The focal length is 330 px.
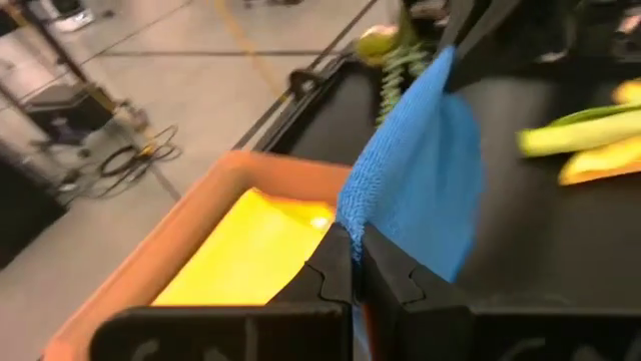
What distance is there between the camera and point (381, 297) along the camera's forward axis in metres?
0.072

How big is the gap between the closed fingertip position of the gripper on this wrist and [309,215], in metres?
0.244

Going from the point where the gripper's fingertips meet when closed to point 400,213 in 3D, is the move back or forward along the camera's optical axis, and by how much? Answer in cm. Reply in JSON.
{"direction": "forward", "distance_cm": 2.5}

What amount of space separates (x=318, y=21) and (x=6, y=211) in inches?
111.31

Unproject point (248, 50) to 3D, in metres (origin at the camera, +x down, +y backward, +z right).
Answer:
(-1.281, -3.101, -0.713)

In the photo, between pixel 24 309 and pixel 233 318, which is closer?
pixel 233 318

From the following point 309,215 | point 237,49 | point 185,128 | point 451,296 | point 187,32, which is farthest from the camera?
point 187,32

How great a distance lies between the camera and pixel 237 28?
3631mm

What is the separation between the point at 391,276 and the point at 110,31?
542.0 centimetres

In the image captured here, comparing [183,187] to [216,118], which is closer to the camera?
[183,187]

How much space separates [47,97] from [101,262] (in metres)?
1.446

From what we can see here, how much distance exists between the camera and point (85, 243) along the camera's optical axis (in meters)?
1.700

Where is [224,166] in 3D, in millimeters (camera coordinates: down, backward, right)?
(-20, -383, -116)

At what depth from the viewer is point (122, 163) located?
2.135 metres

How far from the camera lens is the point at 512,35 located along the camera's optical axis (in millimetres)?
190

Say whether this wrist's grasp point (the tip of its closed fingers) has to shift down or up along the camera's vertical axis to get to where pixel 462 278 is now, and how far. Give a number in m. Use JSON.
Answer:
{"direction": "down", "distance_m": 0.063}

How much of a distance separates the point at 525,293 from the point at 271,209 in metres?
0.253

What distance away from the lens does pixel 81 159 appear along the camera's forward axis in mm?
2277

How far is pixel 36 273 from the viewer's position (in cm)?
163.5

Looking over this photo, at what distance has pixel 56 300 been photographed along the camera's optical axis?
1481 mm

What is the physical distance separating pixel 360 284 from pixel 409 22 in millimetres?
442

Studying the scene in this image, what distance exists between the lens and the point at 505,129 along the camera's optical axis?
392 millimetres

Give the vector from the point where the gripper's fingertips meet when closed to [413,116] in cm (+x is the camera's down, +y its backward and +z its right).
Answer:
(-4.8, -2.7, 2.8)

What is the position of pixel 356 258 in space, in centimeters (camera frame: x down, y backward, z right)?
(2.0, -8.8, 0.9)

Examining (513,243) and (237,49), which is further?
(237,49)

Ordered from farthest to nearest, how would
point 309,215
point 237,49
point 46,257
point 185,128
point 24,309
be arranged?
point 237,49
point 185,128
point 46,257
point 24,309
point 309,215

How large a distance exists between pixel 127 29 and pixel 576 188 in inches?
204.55
